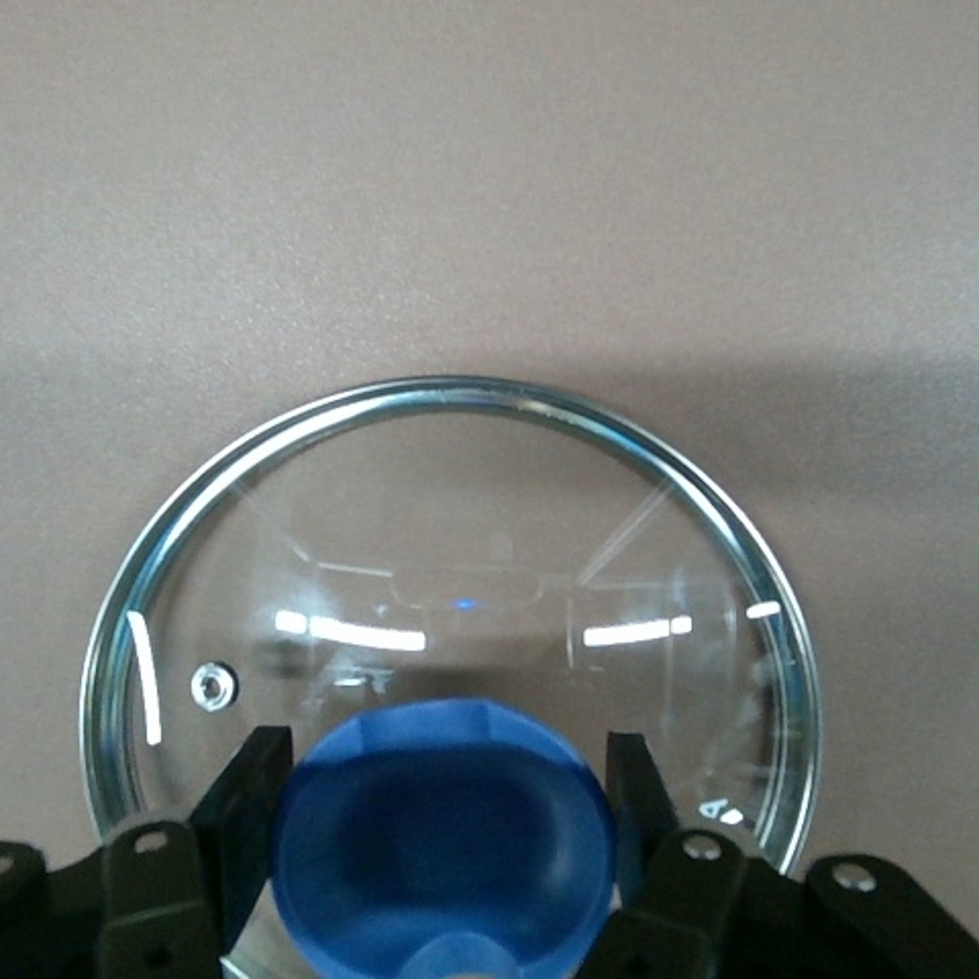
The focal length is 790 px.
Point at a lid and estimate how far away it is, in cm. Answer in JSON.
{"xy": [425, 539], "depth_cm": 18.3}
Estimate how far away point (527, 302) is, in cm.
18.1
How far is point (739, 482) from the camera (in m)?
0.18
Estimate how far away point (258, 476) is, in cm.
18.5
